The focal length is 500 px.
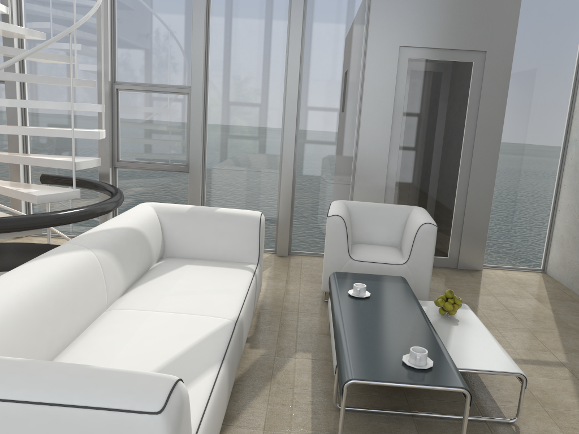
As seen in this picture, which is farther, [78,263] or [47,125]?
[47,125]

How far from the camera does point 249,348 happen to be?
121 inches

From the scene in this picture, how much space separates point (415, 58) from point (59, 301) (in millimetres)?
3832

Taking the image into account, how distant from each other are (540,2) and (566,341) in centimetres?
310

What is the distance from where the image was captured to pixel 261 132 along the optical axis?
16.3 ft

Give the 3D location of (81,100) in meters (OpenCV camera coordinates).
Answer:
(-2.07, -1.16, 4.99)

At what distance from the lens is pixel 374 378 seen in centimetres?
203

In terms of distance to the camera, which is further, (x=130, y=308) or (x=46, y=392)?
(x=130, y=308)

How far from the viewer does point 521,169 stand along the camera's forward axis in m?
4.94

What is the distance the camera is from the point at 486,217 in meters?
4.93

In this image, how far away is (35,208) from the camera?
17.2ft

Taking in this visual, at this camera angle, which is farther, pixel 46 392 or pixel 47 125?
pixel 47 125

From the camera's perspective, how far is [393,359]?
7.23 ft

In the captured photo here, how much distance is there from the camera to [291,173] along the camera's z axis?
493 cm

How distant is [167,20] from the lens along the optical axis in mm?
4803

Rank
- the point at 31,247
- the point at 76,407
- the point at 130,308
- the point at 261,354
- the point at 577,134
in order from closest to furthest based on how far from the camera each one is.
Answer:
1. the point at 76,407
2. the point at 130,308
3. the point at 261,354
4. the point at 577,134
5. the point at 31,247

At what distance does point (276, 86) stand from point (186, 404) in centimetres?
394

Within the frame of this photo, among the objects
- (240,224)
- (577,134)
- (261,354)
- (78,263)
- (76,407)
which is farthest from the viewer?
(577,134)

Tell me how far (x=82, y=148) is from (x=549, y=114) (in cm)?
461

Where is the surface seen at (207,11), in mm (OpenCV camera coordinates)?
(-772, -1947, 4738)

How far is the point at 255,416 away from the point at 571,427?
155cm

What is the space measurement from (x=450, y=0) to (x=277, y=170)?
7.33ft

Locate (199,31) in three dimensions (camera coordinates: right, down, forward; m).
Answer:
(-0.84, -1.74, 4.70)
